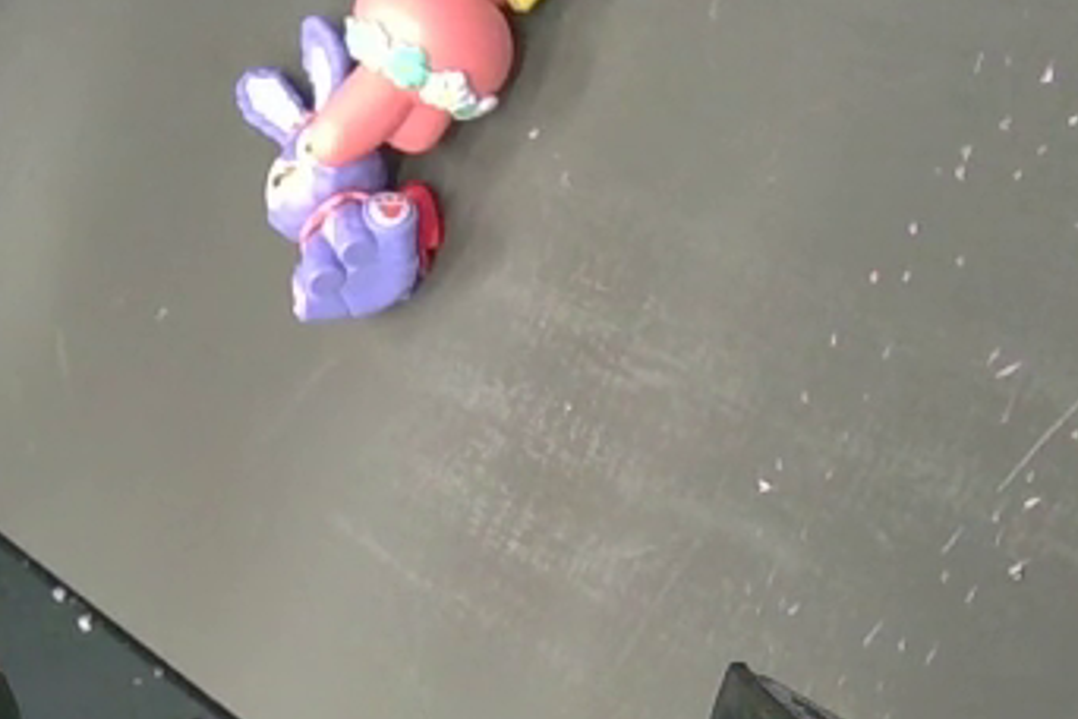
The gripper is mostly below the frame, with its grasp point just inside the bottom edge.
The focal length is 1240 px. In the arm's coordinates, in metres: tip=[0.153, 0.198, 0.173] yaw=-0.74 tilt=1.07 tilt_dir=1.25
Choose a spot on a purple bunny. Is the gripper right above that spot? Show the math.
Purple bunny: pixel (370, 238)
Going straight down, the gripper lands at: (797, 654)
Error right in the picture ≈ -0.096 m
Error up in the picture ≈ 0.103 m
Picture right, in the arm's axes = (cos(yaw), sin(yaw)) = (cos(-0.74), sin(-0.74)) = (0.738, -0.674)
Picture up, in the arm's axes = (-sin(yaw), cos(yaw)) = (0.674, 0.738)
Move = error right · picture right + error up · picture up = -0.096 · (0.738, -0.674) + 0.103 · (0.674, 0.738) = (-0.001, 0.141) m
Goal = tip + move = (0.153, 0.198) + (-0.001, 0.141) = (0.152, 0.339) m
Distance to move = √((-0.001)² + 0.141²) = 0.141 m
Lined up (within 0.02 m)? 0.141 ≥ 0.02, so no
